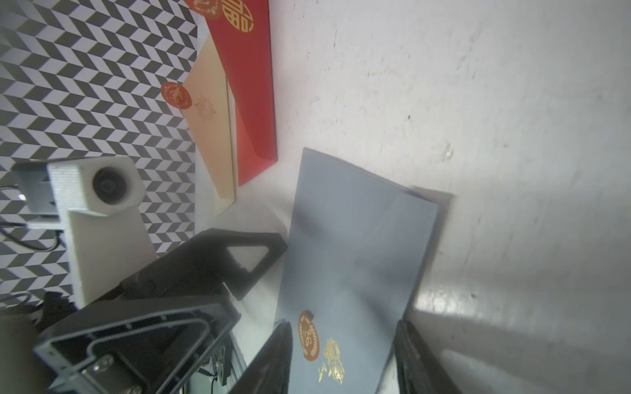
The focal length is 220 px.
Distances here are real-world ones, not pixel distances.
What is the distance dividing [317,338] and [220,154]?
22.9 cm

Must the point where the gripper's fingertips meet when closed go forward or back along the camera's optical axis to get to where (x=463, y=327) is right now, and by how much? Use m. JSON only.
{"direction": "back", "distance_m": 0.018}

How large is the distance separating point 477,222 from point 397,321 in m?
0.053

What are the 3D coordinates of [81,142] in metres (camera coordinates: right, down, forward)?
(-0.487, -0.116, 0.428)

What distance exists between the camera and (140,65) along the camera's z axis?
0.449 m

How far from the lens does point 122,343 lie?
0.373 feet

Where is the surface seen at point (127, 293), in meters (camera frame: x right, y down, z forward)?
(-0.116, 0.046, 0.124)

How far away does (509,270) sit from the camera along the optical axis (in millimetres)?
67

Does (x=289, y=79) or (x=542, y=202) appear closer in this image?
(x=542, y=202)

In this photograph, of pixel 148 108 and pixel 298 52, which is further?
pixel 148 108

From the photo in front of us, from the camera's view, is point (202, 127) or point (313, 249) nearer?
point (313, 249)

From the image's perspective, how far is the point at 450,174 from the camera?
0.080 m

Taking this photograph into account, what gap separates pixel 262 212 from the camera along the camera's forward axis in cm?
21.2

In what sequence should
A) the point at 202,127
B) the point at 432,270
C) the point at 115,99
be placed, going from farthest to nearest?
1. the point at 115,99
2. the point at 202,127
3. the point at 432,270

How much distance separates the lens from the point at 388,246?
0.101 meters

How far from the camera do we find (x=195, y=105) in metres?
0.258

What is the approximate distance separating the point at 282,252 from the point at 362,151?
10.5cm

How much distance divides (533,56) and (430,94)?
0.030 meters

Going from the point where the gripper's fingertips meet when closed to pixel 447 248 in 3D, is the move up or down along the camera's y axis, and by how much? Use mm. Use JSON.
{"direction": "up", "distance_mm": 36}

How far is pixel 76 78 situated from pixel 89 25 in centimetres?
9.2

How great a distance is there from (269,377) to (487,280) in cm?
7.4

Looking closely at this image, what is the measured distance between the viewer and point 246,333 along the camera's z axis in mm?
250

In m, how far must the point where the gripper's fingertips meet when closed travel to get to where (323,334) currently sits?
0.051

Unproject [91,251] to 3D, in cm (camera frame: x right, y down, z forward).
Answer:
(-13.6, 2.4, 12.4)

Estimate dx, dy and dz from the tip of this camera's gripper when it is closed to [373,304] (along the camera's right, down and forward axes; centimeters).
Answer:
(2.0, -0.5, 1.3)

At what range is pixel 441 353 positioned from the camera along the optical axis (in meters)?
0.083

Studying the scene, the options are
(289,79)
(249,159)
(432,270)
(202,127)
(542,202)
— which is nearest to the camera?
(542,202)
